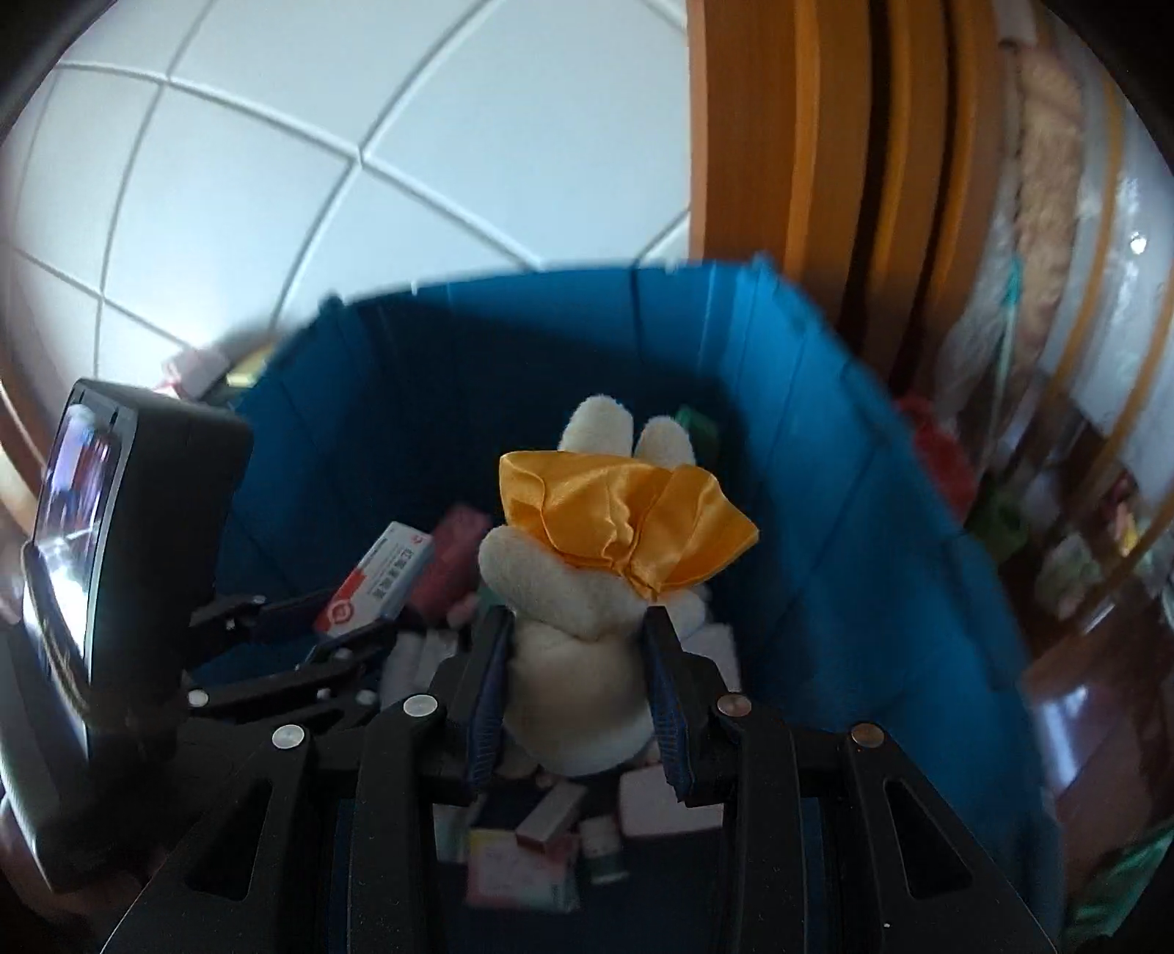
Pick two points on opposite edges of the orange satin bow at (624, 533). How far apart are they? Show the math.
Physical span ≈ 3.2 cm
Edges: (619, 576), (634, 459)
Span in the image = √((634 − 619)² + (576 − 459)²) = 118 px
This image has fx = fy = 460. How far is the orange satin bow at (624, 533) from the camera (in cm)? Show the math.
Distance = focal length × physical span / span in the image = 460 × 3.2 / 118 = 12.5 cm
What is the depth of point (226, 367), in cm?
55.9
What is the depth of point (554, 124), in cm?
43.2
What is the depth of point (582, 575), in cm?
11.4
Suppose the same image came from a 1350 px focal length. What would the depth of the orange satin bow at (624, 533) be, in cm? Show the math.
Distance = focal length × physical span / span in the image = 1350 × 3.2 / 118 = 36.6 cm
